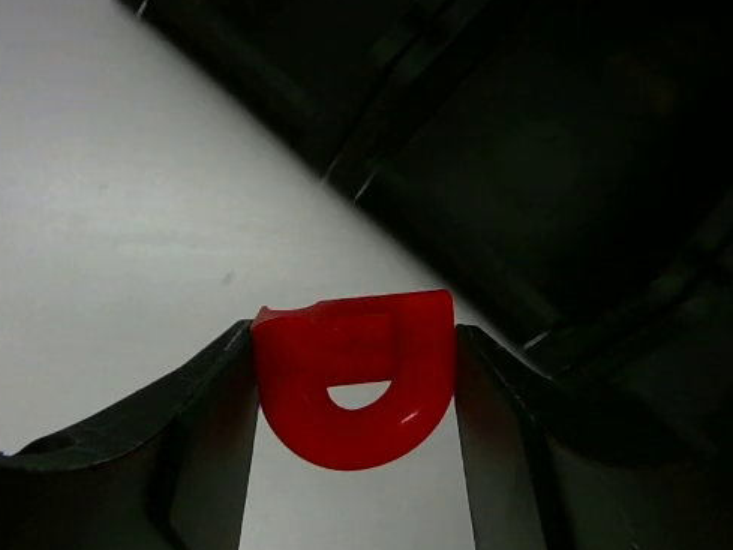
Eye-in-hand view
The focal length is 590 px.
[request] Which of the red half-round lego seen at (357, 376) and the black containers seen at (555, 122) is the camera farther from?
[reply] black containers
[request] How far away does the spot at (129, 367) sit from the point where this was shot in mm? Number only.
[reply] 253
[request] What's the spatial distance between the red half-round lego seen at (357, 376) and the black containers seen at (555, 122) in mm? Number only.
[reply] 179
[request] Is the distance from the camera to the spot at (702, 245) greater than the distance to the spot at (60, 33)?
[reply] no
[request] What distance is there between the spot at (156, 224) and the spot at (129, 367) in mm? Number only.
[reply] 63
